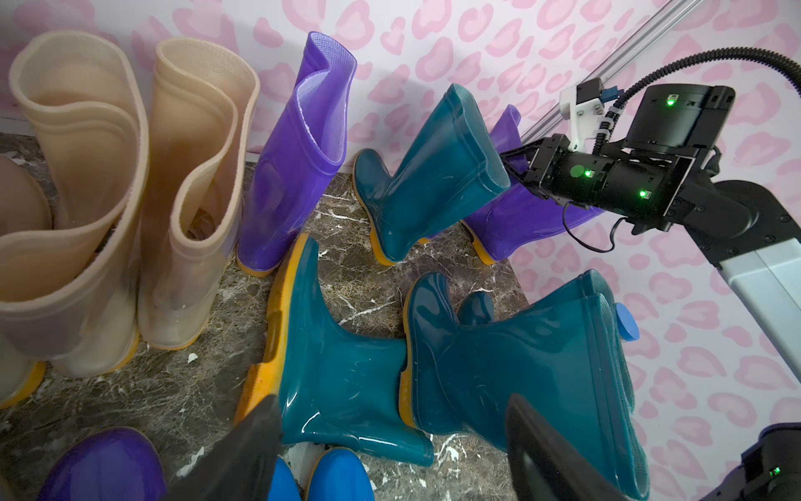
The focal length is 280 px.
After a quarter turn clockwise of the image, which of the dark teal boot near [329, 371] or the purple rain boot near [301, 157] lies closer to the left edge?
the dark teal boot
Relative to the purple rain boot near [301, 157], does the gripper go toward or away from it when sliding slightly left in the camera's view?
toward
